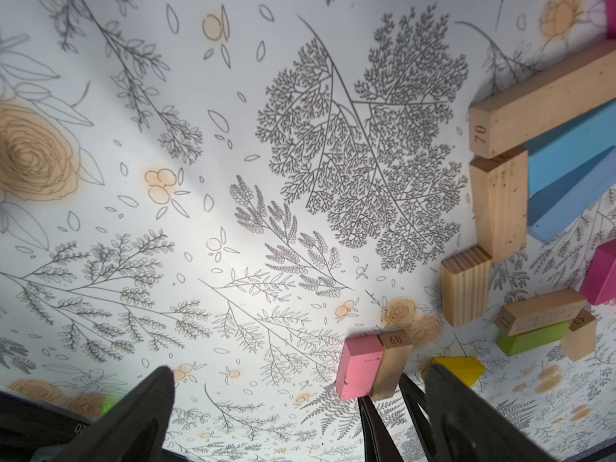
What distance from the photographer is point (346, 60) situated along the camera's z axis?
116 mm

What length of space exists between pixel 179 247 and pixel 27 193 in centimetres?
6.7

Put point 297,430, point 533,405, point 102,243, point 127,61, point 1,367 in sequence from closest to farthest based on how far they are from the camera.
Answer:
point 127,61, point 102,243, point 1,367, point 297,430, point 533,405

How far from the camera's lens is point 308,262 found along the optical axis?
16.7 centimetres

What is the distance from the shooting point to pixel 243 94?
0.11 m

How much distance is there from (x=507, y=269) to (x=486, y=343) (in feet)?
0.32

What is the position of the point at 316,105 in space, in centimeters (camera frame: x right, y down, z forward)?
(0.4, -5.5, 12.2)

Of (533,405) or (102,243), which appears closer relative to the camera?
(102,243)

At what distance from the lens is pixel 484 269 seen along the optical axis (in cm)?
18.8

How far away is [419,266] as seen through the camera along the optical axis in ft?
0.64

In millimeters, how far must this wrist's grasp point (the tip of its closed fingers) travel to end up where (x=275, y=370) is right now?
135

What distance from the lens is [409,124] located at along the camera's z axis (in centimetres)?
13.8

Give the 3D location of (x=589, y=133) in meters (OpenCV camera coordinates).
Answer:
(0.156, -0.051, 0.151)

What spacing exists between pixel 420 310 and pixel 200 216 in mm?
186

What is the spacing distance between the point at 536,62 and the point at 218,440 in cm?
35.6

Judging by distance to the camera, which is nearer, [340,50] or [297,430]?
[340,50]

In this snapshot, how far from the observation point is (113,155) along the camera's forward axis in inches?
4.37

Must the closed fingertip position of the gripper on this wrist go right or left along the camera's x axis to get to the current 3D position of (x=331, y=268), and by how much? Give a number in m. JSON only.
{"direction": "right", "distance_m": 0.020}

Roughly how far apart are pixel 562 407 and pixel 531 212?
1.507 ft

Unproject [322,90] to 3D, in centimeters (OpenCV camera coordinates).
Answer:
(0.6, -6.0, 11.9)

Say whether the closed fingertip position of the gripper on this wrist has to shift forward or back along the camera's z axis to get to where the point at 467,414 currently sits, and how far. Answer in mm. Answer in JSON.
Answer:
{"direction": "back", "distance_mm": 20}

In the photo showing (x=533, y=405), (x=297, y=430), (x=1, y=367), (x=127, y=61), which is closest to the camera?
(x=127, y=61)

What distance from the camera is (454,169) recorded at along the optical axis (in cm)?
15.9

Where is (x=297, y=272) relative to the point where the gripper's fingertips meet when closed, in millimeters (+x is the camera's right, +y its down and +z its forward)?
(-3, -24, 74)

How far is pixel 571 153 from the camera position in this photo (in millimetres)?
155

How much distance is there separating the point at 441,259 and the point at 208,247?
0.16m

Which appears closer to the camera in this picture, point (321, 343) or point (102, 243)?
point (102, 243)
